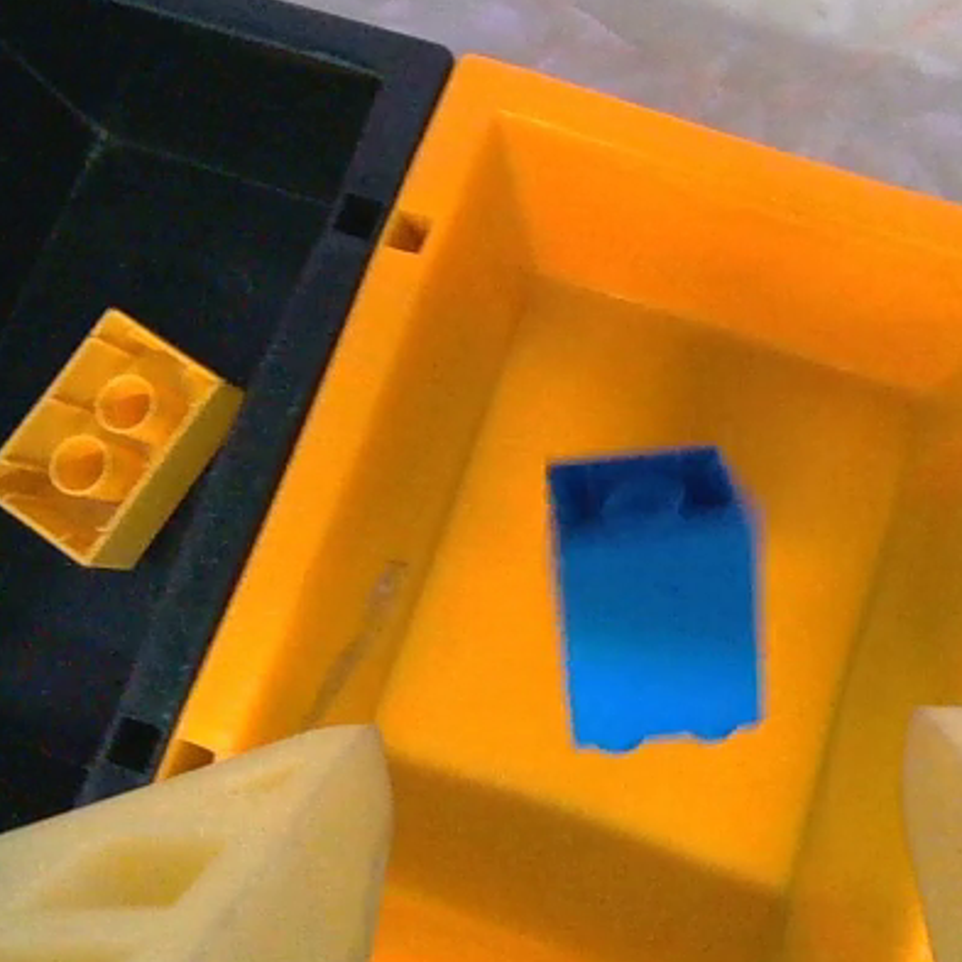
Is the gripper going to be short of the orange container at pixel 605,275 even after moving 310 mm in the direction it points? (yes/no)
no

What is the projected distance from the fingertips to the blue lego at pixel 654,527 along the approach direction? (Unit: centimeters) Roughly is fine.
6

